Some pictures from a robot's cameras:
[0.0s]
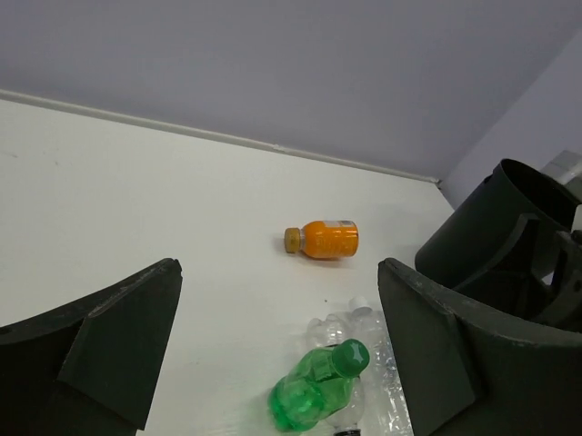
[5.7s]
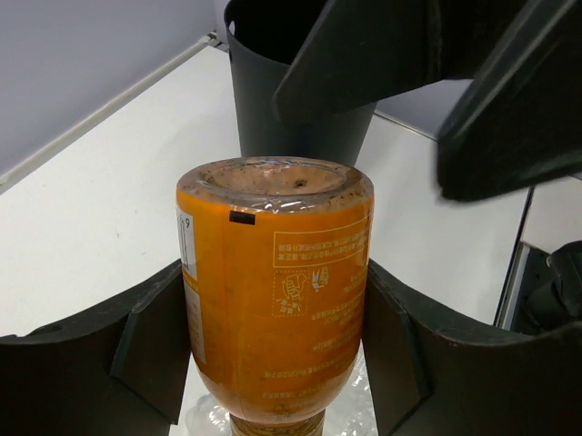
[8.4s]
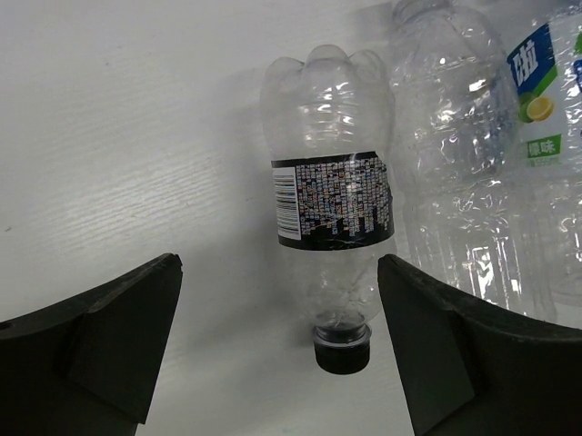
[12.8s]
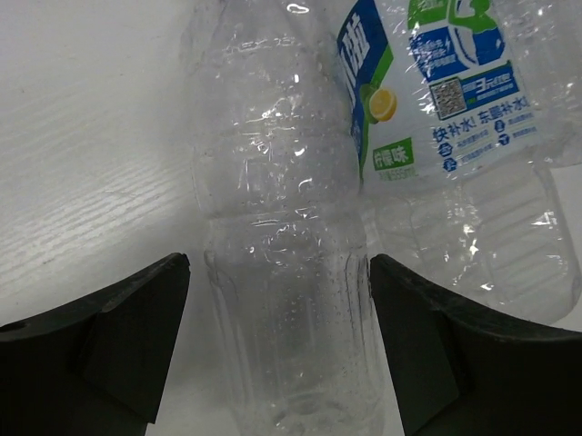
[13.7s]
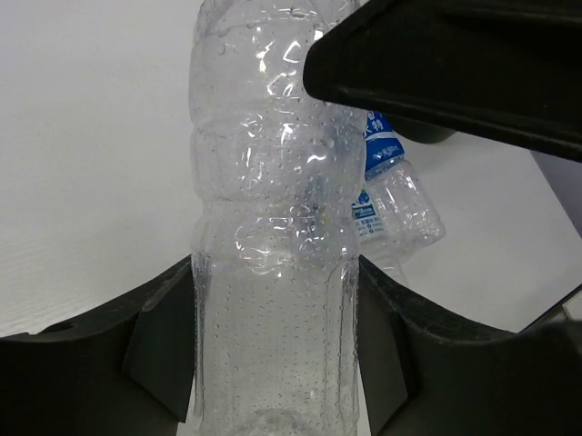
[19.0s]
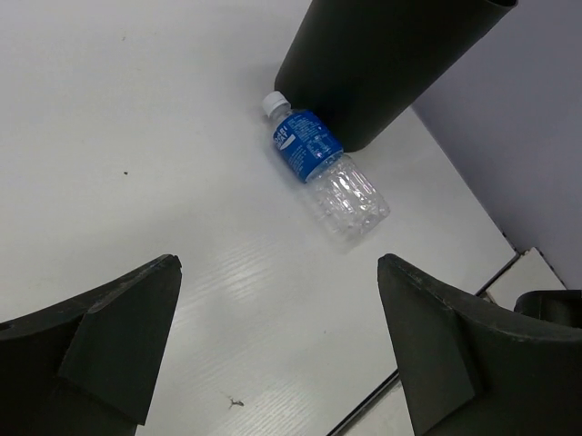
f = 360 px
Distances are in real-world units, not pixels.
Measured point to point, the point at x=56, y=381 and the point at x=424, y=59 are sixteen inches apart.
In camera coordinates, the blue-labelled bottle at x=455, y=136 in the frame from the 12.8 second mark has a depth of five inches.
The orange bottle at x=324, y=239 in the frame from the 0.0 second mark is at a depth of twenty-two inches.
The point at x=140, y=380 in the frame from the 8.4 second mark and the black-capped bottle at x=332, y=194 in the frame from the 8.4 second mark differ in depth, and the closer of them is the point at x=140, y=380 in the frame from the 8.4 second mark.
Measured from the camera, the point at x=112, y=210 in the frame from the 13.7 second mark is twelve inches away.
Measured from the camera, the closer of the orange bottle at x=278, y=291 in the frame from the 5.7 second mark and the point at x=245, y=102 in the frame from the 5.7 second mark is the orange bottle at x=278, y=291 in the frame from the 5.7 second mark.
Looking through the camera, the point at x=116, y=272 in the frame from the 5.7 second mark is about eighteen inches away.
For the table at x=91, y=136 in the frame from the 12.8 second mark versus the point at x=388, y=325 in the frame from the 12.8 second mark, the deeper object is the table at x=91, y=136 in the frame from the 12.8 second mark.
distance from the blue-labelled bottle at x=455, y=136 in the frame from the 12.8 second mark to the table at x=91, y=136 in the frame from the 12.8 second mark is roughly six inches
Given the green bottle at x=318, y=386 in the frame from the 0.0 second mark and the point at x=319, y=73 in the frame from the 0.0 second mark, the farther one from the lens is the point at x=319, y=73 in the frame from the 0.0 second mark.
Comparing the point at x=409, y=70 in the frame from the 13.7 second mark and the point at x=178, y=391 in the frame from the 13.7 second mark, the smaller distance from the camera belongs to the point at x=409, y=70 in the frame from the 13.7 second mark.
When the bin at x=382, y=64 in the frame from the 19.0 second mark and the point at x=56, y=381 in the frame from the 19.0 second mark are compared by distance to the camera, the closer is the point at x=56, y=381 in the frame from the 19.0 second mark.
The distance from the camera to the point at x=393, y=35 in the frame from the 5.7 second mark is five inches.
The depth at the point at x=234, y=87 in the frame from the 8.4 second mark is eight inches.
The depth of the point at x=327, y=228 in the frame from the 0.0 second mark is twenty-three inches.
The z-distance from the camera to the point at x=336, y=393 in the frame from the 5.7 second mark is five inches.
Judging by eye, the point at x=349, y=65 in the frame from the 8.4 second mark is seven inches from the camera.
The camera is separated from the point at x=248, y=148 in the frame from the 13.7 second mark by four inches.
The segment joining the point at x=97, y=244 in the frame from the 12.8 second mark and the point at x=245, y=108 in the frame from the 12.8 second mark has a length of three inches.
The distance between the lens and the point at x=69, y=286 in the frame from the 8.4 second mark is seven inches.
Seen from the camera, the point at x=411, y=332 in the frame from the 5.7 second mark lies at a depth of three inches.
